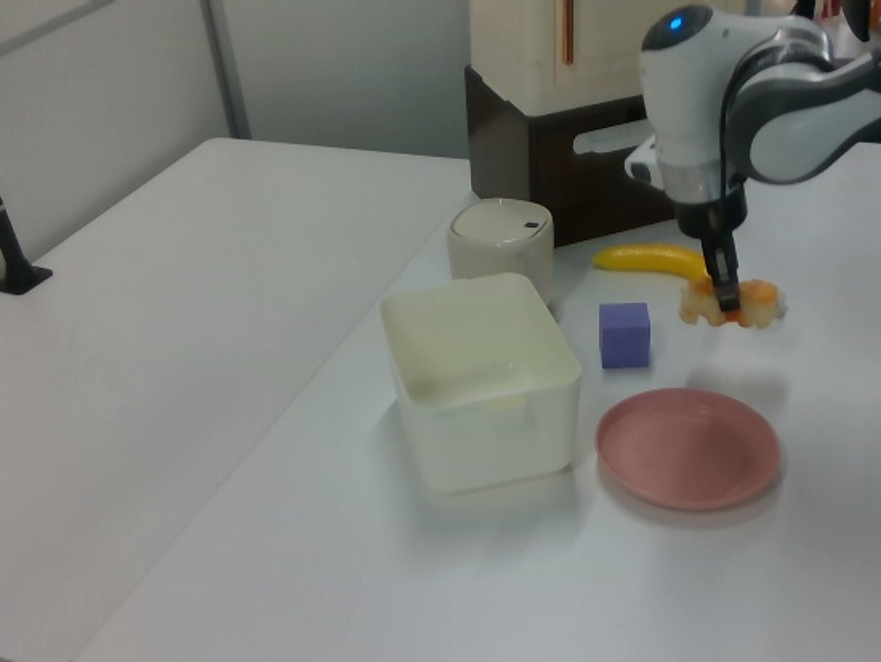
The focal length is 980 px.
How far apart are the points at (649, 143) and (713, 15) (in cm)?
17.8
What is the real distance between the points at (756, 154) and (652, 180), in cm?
19.3
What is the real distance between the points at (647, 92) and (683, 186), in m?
0.11
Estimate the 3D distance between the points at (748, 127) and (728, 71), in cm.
9.8
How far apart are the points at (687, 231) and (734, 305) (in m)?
0.13
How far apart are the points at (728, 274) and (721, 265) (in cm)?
1.3
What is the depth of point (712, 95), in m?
0.93
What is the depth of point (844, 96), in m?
0.83
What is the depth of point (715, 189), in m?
1.00
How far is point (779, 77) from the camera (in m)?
0.85
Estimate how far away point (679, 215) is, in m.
1.05
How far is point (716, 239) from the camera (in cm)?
104.8
